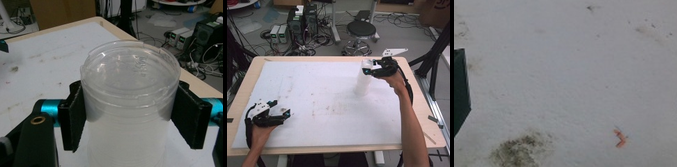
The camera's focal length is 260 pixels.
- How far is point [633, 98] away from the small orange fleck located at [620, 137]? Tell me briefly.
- Looks like 3.2cm.
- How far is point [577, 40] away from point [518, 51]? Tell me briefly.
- Looks like 4.7cm.
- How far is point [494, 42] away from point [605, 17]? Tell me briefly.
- Looks like 10.2cm.
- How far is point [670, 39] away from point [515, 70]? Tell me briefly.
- Looks like 13.2cm.
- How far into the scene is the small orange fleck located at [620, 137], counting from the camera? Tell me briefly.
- 14.9cm from the camera.
